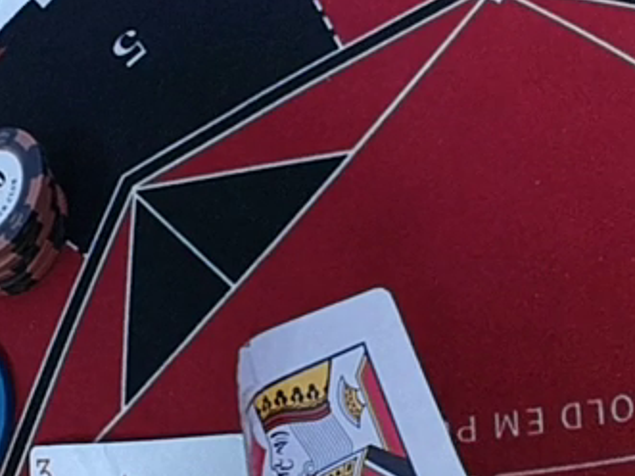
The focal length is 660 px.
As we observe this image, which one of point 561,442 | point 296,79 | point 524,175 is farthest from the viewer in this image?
point 296,79

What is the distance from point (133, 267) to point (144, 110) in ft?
0.154

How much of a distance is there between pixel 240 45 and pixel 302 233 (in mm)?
60

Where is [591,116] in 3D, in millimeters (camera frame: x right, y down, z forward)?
(64, -27, 142)

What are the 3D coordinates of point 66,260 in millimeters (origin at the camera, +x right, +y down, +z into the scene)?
(-68, 7, 169)

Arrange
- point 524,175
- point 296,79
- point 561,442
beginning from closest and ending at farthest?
point 561,442 → point 524,175 → point 296,79

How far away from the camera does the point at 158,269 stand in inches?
6.31

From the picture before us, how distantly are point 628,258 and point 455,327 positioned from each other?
0.040 m

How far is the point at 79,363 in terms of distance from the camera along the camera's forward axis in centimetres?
15.8

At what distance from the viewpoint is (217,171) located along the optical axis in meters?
0.165

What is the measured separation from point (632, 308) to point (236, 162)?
3.96 inches

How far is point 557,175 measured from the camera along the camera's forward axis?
0.140 meters

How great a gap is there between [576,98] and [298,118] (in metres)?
0.069

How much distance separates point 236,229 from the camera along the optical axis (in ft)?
0.519

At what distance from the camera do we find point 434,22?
162 millimetres

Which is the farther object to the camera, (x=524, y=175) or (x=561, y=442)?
(x=524, y=175)

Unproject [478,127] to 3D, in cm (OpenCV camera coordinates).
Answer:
(3.8, -2.5, 14.9)

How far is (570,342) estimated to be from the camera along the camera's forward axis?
128mm

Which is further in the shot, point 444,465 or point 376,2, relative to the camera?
point 376,2

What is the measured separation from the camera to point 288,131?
0.163 metres

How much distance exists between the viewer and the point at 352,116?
6.28 inches

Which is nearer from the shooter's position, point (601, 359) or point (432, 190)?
point (601, 359)

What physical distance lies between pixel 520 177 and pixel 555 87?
2.5cm
